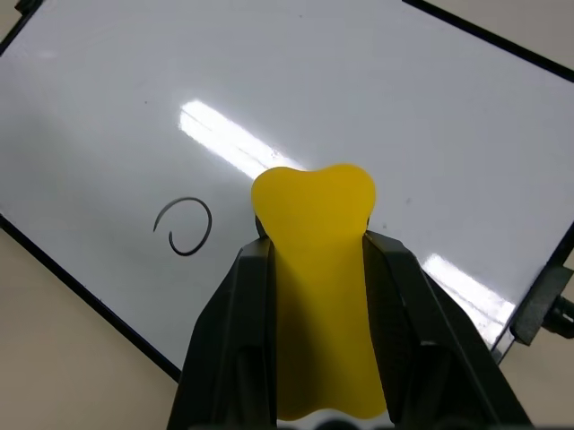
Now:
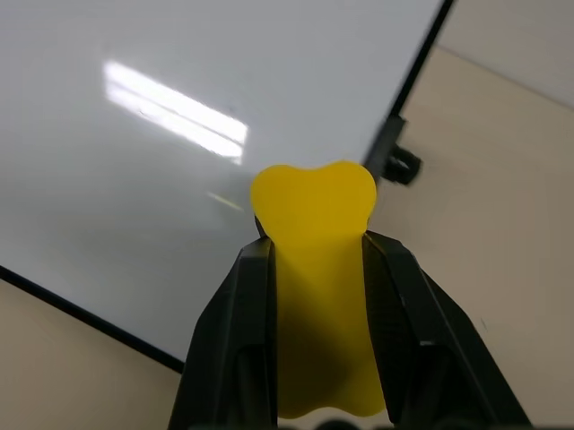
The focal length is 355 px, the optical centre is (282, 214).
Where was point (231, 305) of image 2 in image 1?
on the gripper
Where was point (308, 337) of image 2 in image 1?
moved
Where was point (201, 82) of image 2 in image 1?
hidden
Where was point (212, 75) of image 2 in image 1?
hidden
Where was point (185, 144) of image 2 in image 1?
hidden
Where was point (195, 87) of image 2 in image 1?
hidden
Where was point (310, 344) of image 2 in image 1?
moved
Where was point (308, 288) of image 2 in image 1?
moved
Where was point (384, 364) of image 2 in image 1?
on the gripper
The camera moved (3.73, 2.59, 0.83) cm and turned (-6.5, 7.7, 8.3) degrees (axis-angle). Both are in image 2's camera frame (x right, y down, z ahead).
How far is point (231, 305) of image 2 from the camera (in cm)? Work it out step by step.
Same point in image 1: it moves with the camera, so can't triangulate
Depth: about 6.8 cm
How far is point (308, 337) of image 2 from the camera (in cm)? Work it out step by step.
Same point in image 1: it moved, so can't triangulate
Depth: about 9.2 cm
